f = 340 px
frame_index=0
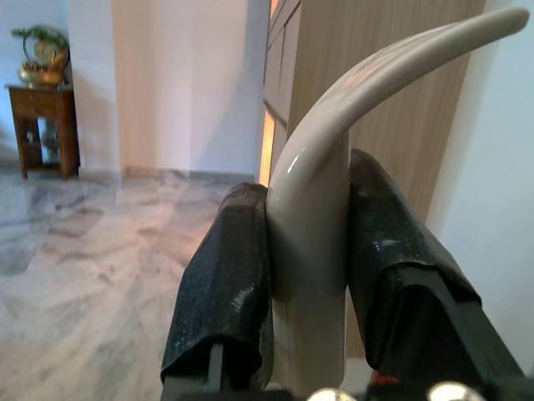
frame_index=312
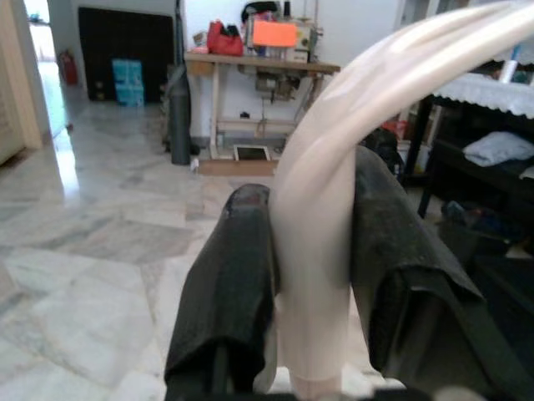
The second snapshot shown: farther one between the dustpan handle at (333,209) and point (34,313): point (34,313)
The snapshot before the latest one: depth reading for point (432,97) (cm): 91
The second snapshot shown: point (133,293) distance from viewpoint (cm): 114
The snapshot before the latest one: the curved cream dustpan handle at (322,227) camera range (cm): 7
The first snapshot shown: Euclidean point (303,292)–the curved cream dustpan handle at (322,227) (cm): 2
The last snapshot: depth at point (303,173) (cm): 7
